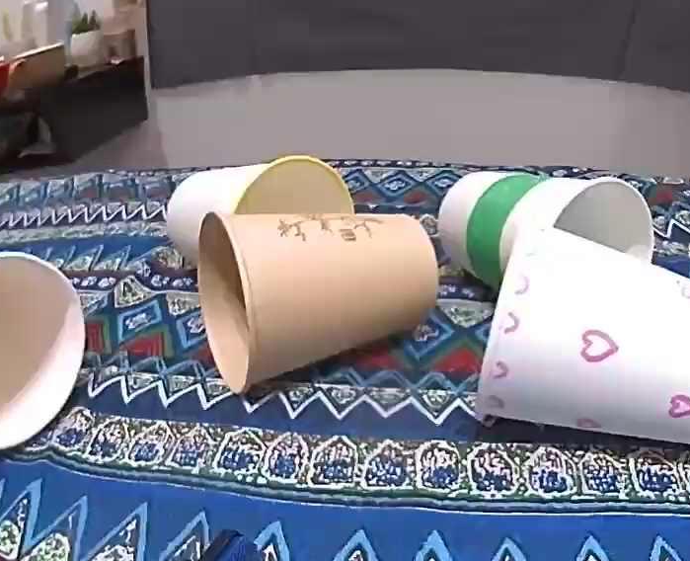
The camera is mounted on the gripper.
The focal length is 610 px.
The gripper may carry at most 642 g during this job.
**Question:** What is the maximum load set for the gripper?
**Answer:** The maximum load is 642 g.

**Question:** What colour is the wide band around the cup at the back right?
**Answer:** Green

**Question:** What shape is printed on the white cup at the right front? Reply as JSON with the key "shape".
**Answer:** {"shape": "heart"}

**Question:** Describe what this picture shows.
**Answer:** Five cups are lying on their sides on a patterned cloth, with a grey surface behind them and a plant at the upper left.

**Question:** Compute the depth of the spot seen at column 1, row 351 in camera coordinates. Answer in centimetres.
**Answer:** 22.2 cm

